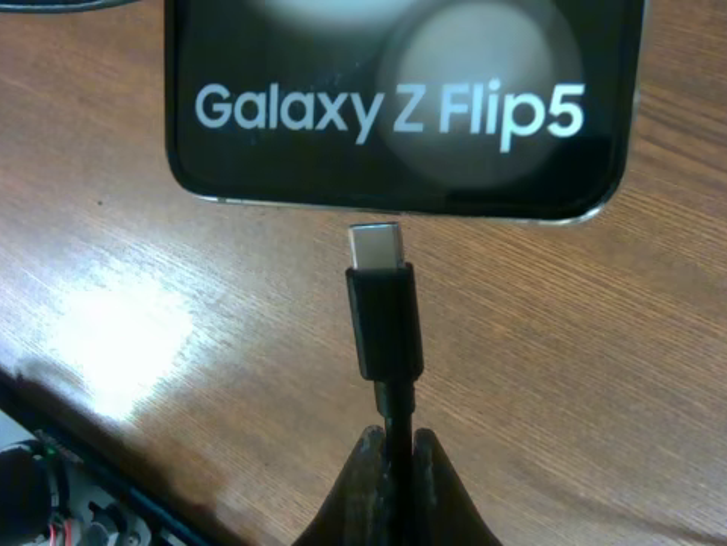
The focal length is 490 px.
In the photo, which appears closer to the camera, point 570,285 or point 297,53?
point 297,53

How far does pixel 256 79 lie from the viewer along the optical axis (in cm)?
7.4

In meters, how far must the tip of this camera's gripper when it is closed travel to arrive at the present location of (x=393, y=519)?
0.022

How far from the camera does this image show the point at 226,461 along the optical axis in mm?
336

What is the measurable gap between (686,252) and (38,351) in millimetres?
456

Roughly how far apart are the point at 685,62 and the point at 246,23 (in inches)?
10.38

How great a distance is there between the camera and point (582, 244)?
0.258 metres

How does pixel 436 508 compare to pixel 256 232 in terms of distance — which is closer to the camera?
pixel 436 508

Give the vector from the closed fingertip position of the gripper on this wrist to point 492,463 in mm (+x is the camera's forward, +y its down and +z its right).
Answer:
(176, 72, 65)

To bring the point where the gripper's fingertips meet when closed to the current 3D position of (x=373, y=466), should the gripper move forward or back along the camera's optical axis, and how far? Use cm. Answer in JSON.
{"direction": "back", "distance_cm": 1.9}

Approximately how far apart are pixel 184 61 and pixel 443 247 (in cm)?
22.4

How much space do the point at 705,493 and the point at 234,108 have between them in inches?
11.05

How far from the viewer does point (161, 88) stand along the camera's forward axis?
372 mm

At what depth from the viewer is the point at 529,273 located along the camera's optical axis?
10.55 inches

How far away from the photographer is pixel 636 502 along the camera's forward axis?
24.2cm

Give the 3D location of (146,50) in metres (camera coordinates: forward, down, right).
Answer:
(0.380, -0.166, -0.161)

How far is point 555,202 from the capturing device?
64 millimetres

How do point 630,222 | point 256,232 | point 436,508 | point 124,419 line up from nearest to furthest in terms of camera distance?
point 436,508
point 630,222
point 256,232
point 124,419

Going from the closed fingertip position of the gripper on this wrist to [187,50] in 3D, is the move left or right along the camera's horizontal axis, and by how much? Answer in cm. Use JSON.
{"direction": "left", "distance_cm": 3.5}

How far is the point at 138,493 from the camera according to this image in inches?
13.82

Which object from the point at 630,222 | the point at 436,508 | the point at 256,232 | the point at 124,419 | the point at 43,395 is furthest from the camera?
the point at 43,395

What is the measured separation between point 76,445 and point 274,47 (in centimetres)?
39.1

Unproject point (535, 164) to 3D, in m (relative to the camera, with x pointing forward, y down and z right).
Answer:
(0.064, -0.014, 0.023)

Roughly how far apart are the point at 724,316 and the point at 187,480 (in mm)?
345

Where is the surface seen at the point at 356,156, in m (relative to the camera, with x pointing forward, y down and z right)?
(0.071, -0.017, -0.001)

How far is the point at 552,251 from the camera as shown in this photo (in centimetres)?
26.4

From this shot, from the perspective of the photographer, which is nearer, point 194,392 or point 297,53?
point 297,53
